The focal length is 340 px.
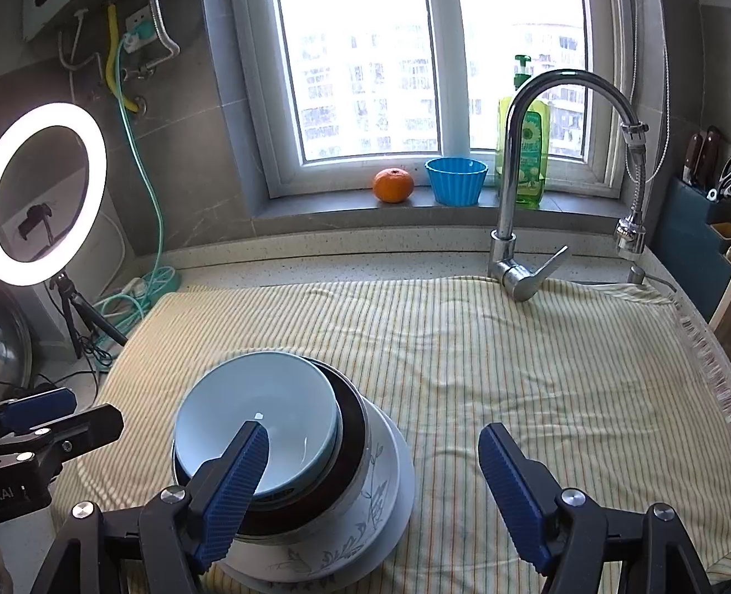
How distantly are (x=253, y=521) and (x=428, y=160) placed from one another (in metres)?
0.671

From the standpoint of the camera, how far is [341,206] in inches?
24.90

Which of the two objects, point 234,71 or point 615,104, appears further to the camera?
point 234,71

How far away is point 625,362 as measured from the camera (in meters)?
0.329

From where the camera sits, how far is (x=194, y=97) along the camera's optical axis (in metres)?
0.487

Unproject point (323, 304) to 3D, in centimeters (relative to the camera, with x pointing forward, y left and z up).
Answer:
(48.2, 5.9, -1.0)

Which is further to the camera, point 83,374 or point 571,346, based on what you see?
point 83,374

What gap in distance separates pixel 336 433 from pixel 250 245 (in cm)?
55.1

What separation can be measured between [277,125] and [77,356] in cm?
62.2

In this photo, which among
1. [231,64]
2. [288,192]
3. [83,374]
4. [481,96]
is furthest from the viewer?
[288,192]

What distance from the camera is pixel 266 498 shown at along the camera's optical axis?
15.5 cm

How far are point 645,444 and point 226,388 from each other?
0.402 metres

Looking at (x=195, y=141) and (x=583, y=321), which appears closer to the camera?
(x=583, y=321)

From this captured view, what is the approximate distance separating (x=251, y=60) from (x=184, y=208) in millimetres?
336

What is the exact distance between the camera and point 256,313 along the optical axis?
482 millimetres

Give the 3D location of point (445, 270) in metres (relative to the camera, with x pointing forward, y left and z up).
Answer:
(0.578, -0.136, 0.047)

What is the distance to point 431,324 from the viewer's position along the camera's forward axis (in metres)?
0.420

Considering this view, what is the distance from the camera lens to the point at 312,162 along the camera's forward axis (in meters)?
0.700

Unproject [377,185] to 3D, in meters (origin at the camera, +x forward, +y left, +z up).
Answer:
(0.598, -0.020, 0.202)

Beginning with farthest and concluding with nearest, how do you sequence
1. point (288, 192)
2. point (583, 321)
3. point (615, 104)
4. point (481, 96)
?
point (288, 192) → point (481, 96) → point (583, 321) → point (615, 104)

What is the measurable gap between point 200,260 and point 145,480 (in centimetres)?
51.6

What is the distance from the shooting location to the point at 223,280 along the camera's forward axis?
0.642m

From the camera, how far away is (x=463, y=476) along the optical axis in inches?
10.36
